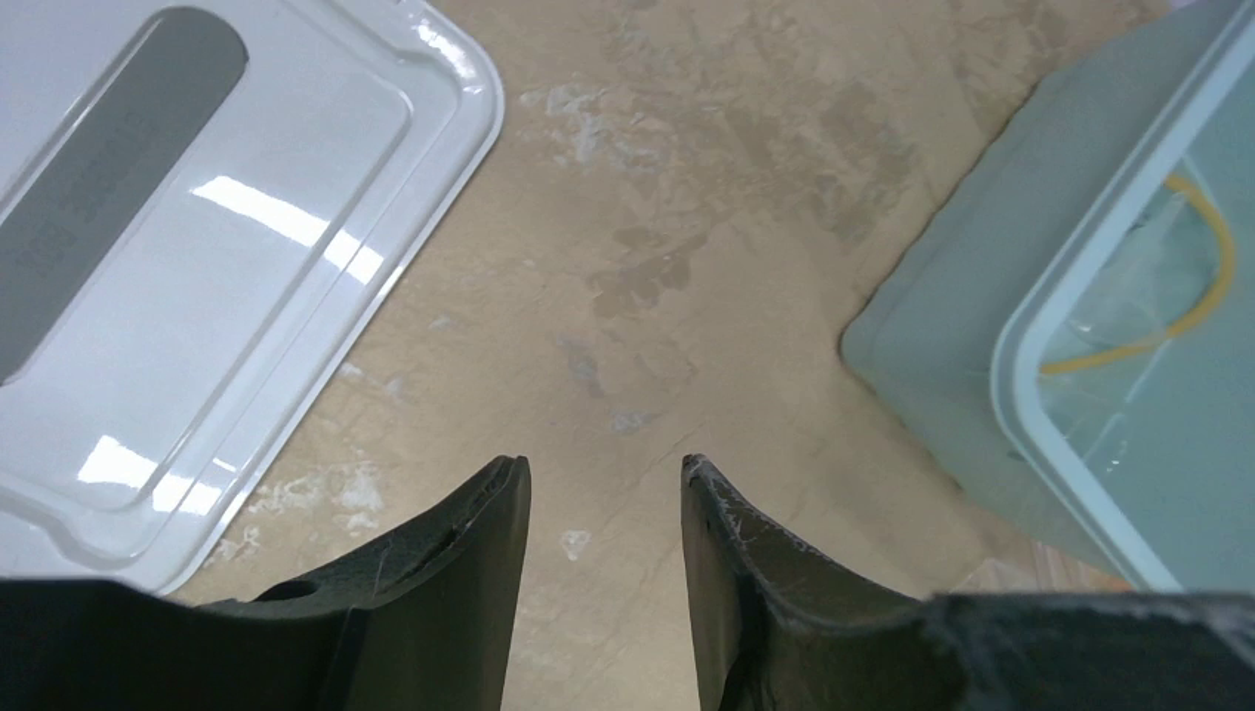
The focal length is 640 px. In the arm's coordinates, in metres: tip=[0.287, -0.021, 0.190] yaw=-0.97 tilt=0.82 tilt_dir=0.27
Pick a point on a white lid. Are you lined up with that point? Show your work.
White lid: pixel (176, 369)
Where the gripper would land if lowered vertically: (499, 388)
Error right in the image ≈ -0.133 m
Error up in the image ≈ 0.013 m
Image right, in the arm's axes = (cos(yaw), sin(yaw)) = (cos(-0.97), sin(-0.97)) = (0.565, -0.825)
Image up, in the arm's axes = (-sin(yaw), cos(yaw)) = (0.825, 0.565)
Move = error right × image right + error up × image up = -0.133 × (0.565, -0.825) + 0.013 × (0.825, 0.565) = (-0.064, 0.117) m
Target = tip + move = (0.287, -0.021) + (-0.064, 0.117) = (0.223, 0.096) m
Distance to move = √((-0.064)² + 0.117²) = 0.133 m
Lined up (within 0.02 m)? 0.133 ≥ 0.02, so no
